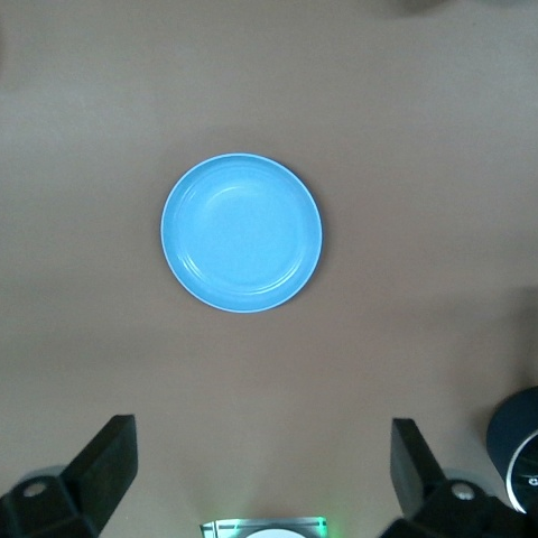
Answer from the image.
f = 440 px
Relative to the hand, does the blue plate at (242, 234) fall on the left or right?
left
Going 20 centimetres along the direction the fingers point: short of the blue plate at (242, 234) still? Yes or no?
yes
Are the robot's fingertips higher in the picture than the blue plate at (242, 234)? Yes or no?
no
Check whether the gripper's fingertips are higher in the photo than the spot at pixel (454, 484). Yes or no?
yes
